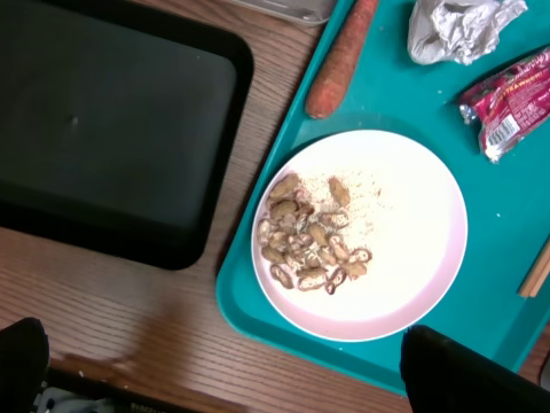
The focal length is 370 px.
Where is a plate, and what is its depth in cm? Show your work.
Position in the image: (406, 208)
Opposite edges: (359, 131), (359, 341)
Size in the image = 341 - 131 = 210 px
True size ~ 19.0 cm
Depth = focal length * true size / size in the image = 370 * 19.0 / 210 = 33.5 cm
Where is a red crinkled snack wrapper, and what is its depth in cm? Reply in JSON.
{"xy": [516, 98], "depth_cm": 29.3}
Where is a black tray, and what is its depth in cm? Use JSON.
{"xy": [53, 107], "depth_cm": 30.5}
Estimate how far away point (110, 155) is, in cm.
31.4
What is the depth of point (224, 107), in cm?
31.1
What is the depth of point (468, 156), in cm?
32.7
